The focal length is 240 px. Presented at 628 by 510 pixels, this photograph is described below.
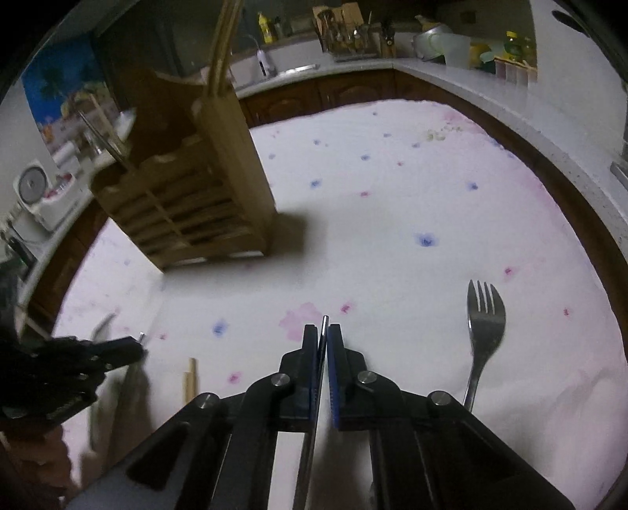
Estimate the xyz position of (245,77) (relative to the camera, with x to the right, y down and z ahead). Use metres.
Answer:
(-0.493, -1.291, 1.180)

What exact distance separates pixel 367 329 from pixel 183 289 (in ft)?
0.565

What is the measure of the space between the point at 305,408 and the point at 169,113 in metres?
0.229

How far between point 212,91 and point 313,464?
24.9cm

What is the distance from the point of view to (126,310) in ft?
0.688

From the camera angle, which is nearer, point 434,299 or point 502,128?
point 434,299

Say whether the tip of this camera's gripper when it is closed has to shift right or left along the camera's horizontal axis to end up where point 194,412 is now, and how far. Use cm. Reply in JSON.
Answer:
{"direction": "left", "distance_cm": 3.7}

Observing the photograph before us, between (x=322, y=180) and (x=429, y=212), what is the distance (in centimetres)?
12.5

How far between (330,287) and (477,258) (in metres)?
0.114

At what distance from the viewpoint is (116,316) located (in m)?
0.208

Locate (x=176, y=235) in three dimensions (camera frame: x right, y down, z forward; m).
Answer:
(-0.130, -0.032, 0.192)

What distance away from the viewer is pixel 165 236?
7.57 inches

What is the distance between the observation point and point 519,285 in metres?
0.131

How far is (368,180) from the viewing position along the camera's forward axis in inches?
9.49

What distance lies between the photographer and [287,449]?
110 mm

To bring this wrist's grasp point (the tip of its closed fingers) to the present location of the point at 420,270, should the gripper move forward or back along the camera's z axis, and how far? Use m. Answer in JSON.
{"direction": "forward", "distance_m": 0.033}

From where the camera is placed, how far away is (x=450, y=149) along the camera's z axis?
25.0 cm

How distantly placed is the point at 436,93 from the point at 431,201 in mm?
536

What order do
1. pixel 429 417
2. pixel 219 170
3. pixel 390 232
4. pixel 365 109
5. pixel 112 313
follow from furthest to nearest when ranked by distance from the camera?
1. pixel 365 109
2. pixel 112 313
3. pixel 390 232
4. pixel 219 170
5. pixel 429 417

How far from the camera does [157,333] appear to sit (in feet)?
0.593

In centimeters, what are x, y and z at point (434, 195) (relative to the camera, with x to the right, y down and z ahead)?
(11.1, -7.1, 20.5)

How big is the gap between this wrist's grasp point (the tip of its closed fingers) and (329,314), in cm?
3.2

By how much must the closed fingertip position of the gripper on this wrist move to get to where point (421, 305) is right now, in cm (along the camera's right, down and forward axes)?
(6.6, -1.4, 1.8)

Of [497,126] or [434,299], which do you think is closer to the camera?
[434,299]

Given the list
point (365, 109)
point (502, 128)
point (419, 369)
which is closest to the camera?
point (419, 369)

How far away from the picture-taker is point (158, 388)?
0.482 ft
